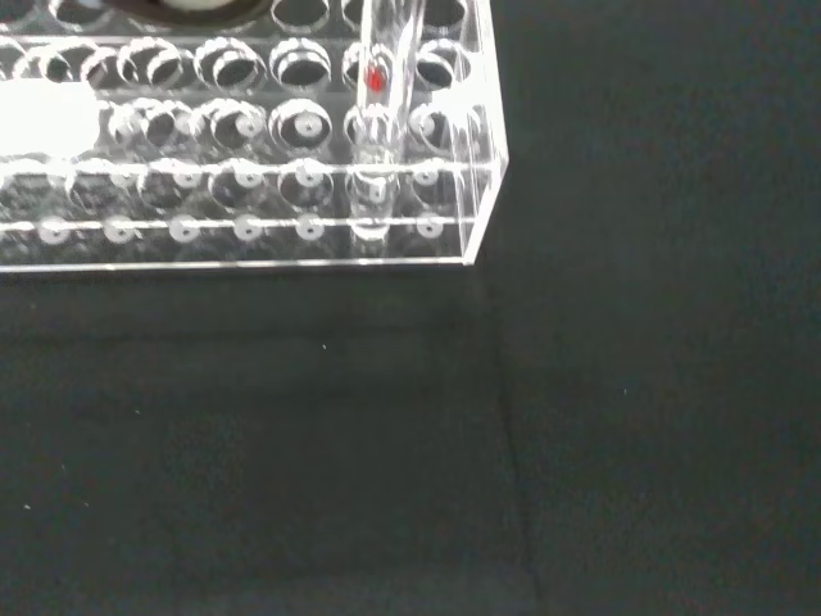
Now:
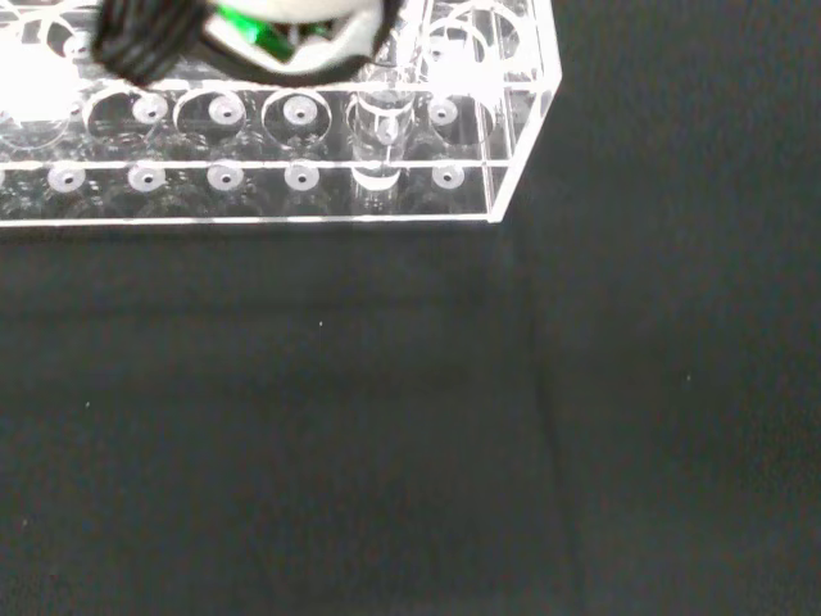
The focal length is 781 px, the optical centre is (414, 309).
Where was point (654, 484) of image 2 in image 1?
[595, 477]
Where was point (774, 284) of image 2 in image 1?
[698, 314]
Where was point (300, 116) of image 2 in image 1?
[309, 181]
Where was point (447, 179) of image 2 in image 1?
[429, 229]
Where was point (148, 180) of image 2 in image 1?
[185, 232]
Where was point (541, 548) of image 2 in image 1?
[502, 528]
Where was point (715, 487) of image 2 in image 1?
[645, 479]
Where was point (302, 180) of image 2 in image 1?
[310, 231]
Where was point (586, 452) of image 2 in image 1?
[540, 451]
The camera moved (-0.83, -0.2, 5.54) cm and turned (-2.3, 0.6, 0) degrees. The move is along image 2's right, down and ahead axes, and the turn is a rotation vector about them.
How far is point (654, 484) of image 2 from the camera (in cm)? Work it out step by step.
Same point in image 1: (595, 477)
Lens distortion: small
With the camera's turn undone = (595, 477) rotated by (2.3, -0.6, 0) degrees = (585, 444)
Parallax in x = 585 - 654 = -69 px
Pixels from centre = 585 - 414 = 171 px
Depth = (focal length * move right - pixels from centre * move ahead) / parallax = (781 * (-0.83) - 171 * 5.54) / (-69) = (-648.23 - 947.34) / (-69) = -1595.57 / (-69) = 23.1 cm
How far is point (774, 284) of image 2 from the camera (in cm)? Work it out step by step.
Same point in image 1: (698, 314)
Lens distortion: small
With the camera's turn undone = (698, 314) rotated by (2.3, -0.6, 0) degrees = (689, 283)
Parallax in x = 689 - 774 = -85 px
Pixels from centre = 689 - 414 = 275 px
Depth = (focal length * move right - pixels from centre * move ahead) / parallax = (781 * (-0.83) - 275 * 5.54) / (-85) = (-648.23 - 1523.5) / (-85) = -2171.73 / (-85) = 25.5 cm
